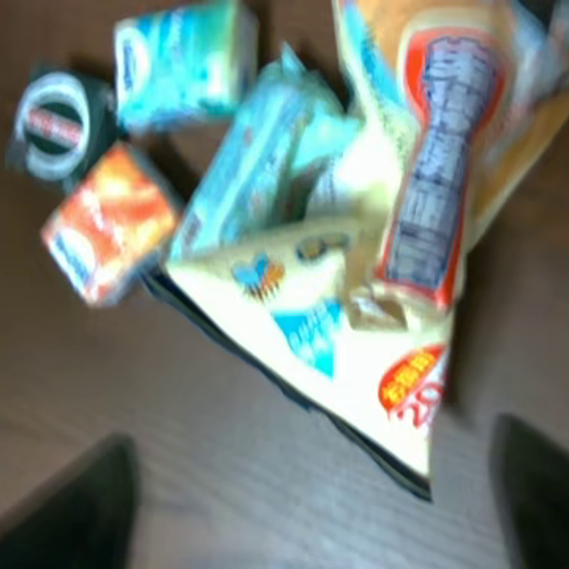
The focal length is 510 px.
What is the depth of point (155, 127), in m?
0.292
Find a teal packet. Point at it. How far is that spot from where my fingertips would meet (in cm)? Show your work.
Where the fingertips would meet: pixel (302, 470), depth: about 9.5 cm
Teal packet: pixel (184, 46), depth: about 24.8 cm
Forward = object depth - fingertip depth = 24.8 - 9.5 = 15.3 cm
Right of the fingertips: about -5.8 cm
Down from the fingertips: about -14.9 cm
Straight-line distance = sqrt(forward^2 + right^2 + down^2) = sqrt(15.3^2 + (-5.8)^2 + (-14.9)^2) = 22.1 cm
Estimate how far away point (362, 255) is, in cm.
17.3
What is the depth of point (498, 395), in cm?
22.5
